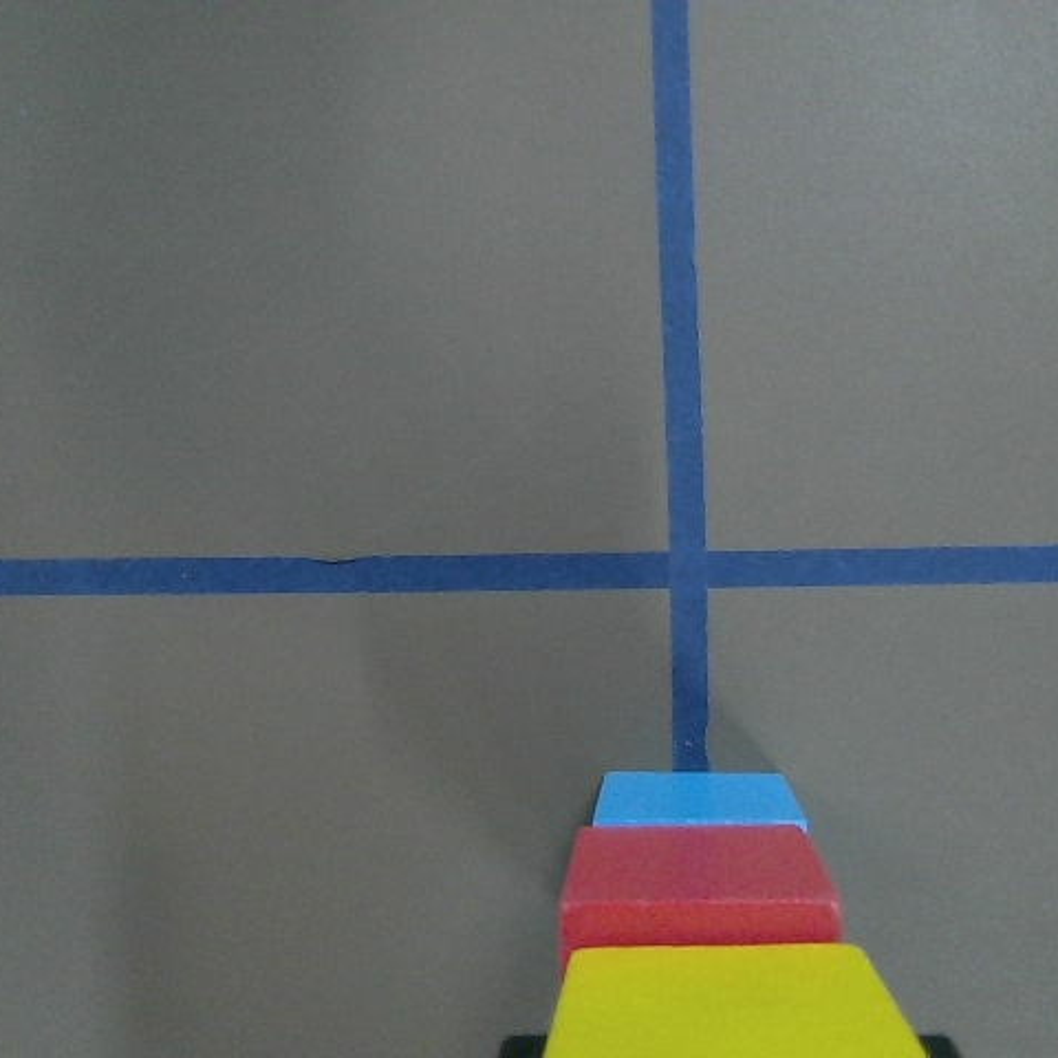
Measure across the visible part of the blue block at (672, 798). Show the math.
Physical size ≈ 4.7 cm
Endpoints: (600, 797), (794, 801)
Apparent size = √((794 − 600)² + (801 − 797)²) = 194 px
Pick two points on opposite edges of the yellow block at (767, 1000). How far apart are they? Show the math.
Physical size ≈ 5.2 cm
Endpoints: (558, 1000), (893, 1000)
Apparent size = 893 − 558 = 335 px
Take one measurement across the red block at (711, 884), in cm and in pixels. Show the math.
Physical size ≈ 5.0 cm
Endpoints: (563, 899), (824, 873)
Apparent size = √((824 − 563)² + (899 − 873)²) = 262 px
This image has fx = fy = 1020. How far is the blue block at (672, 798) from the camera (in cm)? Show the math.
Depth = focal length × physical size ÷ apparent size = 1020 × 4.7 ÷ 194 = 24.7 cm
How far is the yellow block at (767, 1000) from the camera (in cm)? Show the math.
Depth = focal length × physical size ÷ apparent size = 1020 × 5.2 ÷ 335 = 15.8 cm
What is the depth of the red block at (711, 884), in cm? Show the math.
Depth = focal length × physical size ÷ apparent size = 1020 × 5.0 ÷ 262 = 19.5 cm
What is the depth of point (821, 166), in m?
0.28
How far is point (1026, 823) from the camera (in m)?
0.27
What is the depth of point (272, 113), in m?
0.28
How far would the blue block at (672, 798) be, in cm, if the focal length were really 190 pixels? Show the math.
Depth = focal length × physical size ÷ apparent size = 190 × 4.7 ÷ 194 = 4.6 cm
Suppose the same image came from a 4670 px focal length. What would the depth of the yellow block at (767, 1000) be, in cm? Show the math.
Depth = focal length × physical size ÷ apparent size = 4670 × 5.2 ÷ 335 = 72.5 cm
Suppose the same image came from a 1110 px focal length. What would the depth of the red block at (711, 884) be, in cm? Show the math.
Depth = focal length × physical size ÷ apparent size = 1110 × 5.0 ÷ 262 = 21.2 cm
